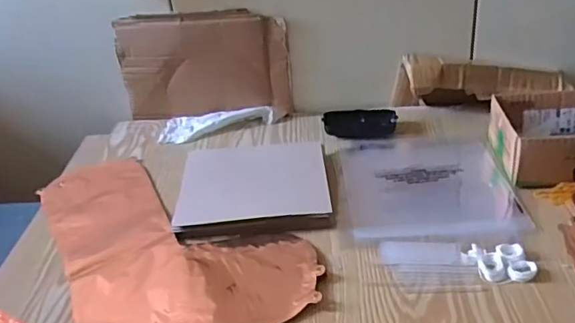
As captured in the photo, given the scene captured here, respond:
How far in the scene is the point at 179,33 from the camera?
847 mm

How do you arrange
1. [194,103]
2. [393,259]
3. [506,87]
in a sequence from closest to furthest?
[393,259] → [506,87] → [194,103]

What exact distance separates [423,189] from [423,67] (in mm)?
232

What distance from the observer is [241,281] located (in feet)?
1.90

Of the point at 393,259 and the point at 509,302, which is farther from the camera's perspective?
the point at 393,259

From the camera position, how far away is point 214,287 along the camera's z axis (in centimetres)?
57.5

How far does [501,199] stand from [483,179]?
0.04 meters

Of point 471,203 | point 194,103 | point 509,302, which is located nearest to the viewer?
point 509,302

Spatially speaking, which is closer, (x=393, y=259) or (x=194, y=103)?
(x=393, y=259)

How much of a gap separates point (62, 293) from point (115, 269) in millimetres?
62

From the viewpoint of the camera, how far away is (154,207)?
0.71 meters

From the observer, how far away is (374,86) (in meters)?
0.89

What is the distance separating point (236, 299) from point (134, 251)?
15.8 cm

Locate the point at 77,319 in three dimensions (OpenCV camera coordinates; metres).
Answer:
(-0.223, 0.167, 0.559)

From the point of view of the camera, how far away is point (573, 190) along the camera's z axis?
65.4 centimetres

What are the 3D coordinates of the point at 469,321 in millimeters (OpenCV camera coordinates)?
(173, 152, 517)

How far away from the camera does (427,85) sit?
82.9cm

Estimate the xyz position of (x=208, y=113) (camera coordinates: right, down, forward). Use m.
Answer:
(-0.138, -0.083, 0.917)

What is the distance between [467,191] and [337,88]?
30.3cm

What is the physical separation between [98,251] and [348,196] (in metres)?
0.32

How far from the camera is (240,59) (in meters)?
0.87

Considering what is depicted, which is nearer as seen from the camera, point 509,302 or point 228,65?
point 509,302

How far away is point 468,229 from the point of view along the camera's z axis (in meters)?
0.62
